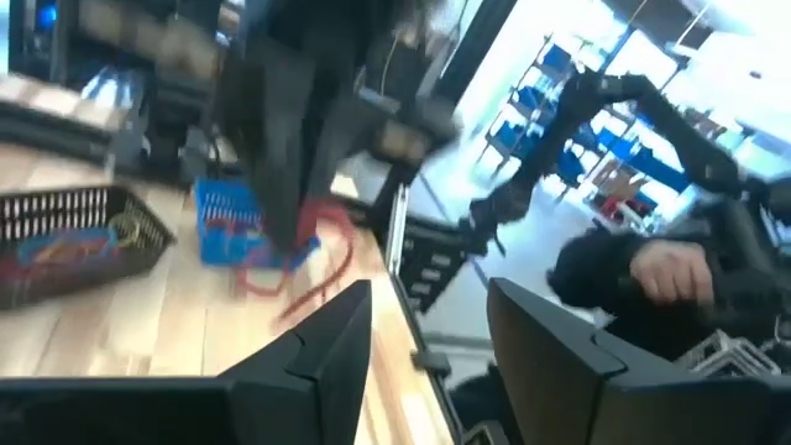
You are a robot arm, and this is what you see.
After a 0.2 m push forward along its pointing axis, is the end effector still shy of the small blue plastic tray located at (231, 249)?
yes
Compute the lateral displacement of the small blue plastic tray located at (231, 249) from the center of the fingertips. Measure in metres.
0.216 m left
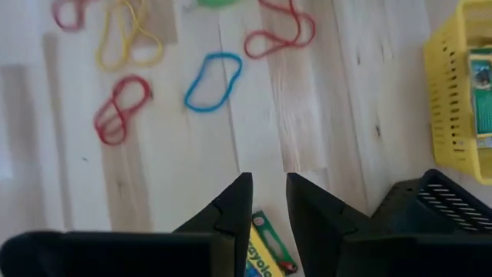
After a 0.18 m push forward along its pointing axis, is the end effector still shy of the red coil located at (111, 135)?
no
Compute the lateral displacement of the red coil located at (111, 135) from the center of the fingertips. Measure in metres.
0.145 m left
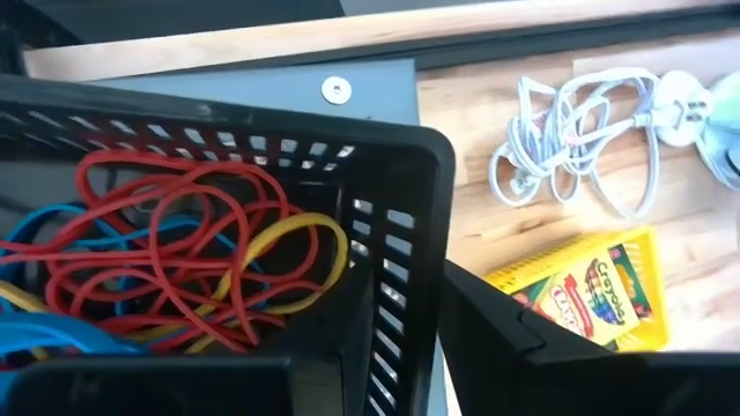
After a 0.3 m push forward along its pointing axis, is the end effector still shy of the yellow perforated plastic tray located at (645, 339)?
no
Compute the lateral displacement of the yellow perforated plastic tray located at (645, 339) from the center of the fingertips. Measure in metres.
0.231 m right
